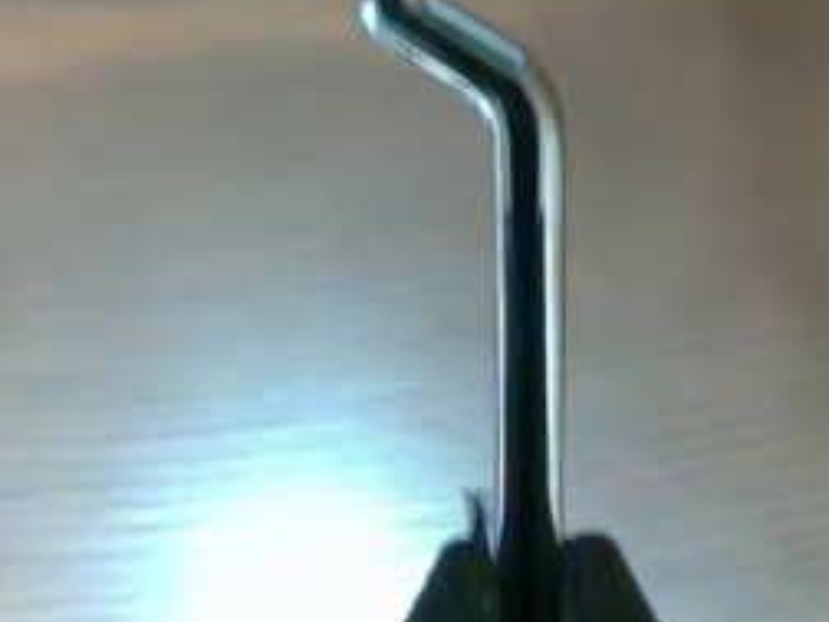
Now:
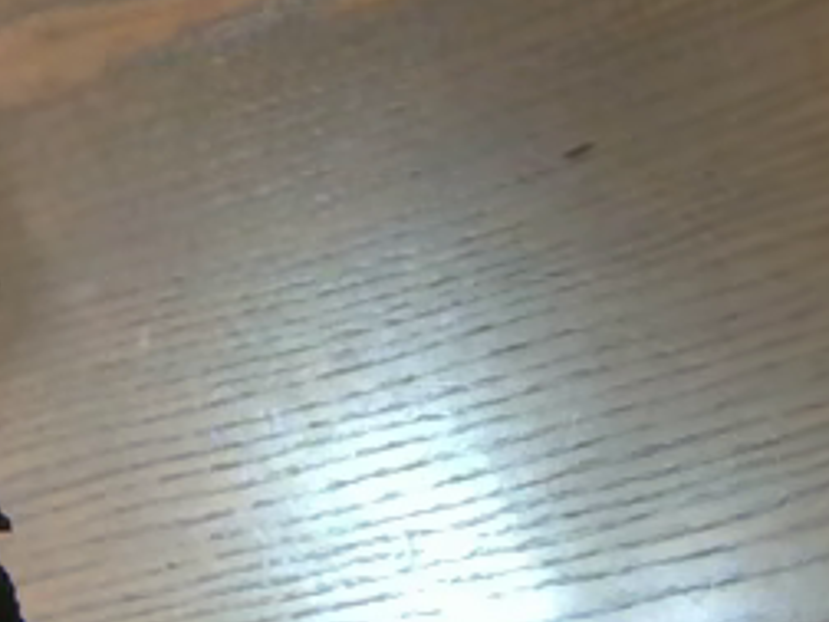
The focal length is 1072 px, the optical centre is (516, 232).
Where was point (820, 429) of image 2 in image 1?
[748, 552]
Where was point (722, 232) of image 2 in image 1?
[674, 331]
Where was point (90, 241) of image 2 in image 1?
[41, 244]
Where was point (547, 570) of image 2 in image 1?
out of view
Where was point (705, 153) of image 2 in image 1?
[669, 249]
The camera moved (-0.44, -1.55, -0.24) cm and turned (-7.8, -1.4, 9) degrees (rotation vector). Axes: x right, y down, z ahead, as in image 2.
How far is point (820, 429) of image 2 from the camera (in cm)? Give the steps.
In image 1: (748, 552)
Lens distortion: small
With the camera's turn undone = (748, 552) rotated by (7.8, 1.4, -9) degrees = (804, 360)
Disparity in y = 360 - 429 = -69 px
Pixels from centre = 360 - 232 = 128 px
Depth = (focal length * move down - pixels from centre * move ahead) / disparity = (1072 * (-1.55) - 128 * (-0.24)) / (-69) = (-1661.6 - (-30.72)) / (-69) = -1630.88 / (-69) = 23.6 cm
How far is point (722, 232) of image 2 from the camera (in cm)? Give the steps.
In image 1: (674, 331)
Lens distortion: small
With the camera's turn undone = (674, 331) rotated by (7.8, 1.4, -9) degrees = (703, 157)
Disparity in y = 157 - 232 = -75 px
Pixels from centre = 157 - 232 = -75 px
Depth = (focal length * move down - pixels from centre * move ahead) / disparity = (1072 * (-1.55) - (-75) * (-0.24)) / (-75) = (-1661.6 - 18) / (-75) = -1679.6 / (-75) = 22.4 cm
